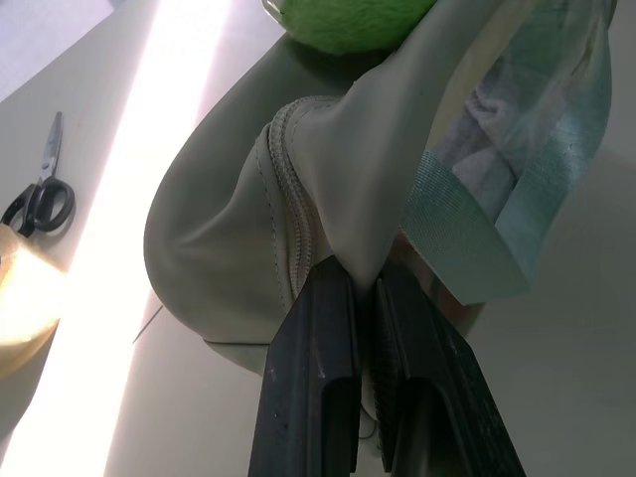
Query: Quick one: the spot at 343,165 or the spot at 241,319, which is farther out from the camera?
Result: The spot at 241,319.
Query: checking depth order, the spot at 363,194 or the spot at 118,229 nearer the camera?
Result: The spot at 363,194.
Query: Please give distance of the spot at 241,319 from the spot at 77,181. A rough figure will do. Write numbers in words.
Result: Three hundred sixteen millimetres.
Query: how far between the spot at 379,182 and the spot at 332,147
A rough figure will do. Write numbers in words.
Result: Sixteen millimetres.
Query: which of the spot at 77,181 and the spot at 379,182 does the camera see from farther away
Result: The spot at 77,181.
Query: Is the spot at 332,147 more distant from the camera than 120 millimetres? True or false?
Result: False.
